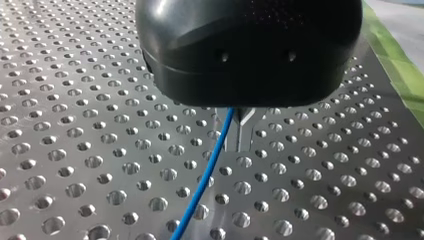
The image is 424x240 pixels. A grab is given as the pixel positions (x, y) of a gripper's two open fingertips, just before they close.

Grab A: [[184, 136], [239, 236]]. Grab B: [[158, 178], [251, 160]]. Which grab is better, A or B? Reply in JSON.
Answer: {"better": "B", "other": "slips"}

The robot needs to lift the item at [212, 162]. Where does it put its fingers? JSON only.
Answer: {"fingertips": [[163, 230], [237, 141]]}

